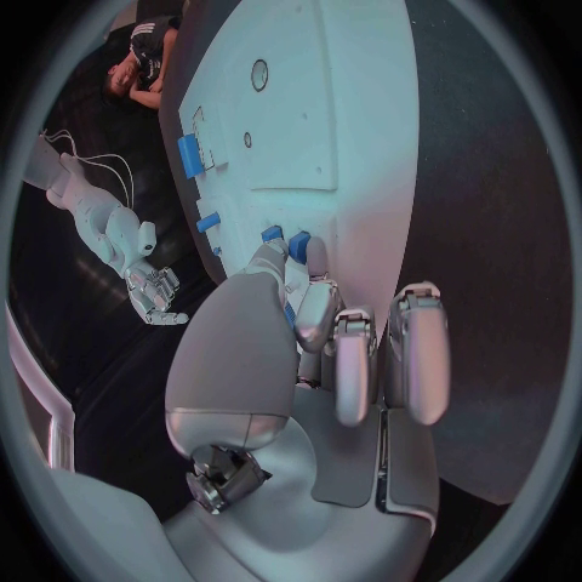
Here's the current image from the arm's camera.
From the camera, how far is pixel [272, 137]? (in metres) 0.111
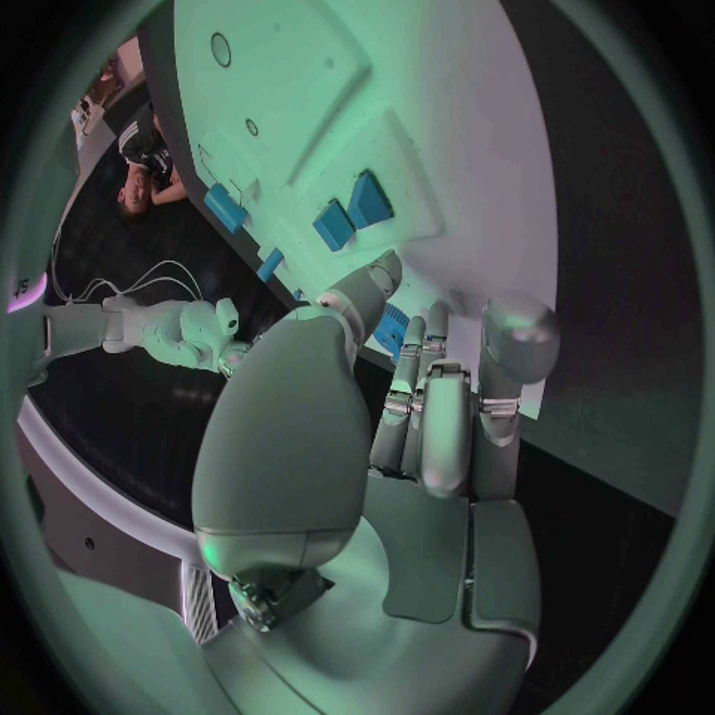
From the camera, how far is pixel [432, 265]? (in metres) 0.113
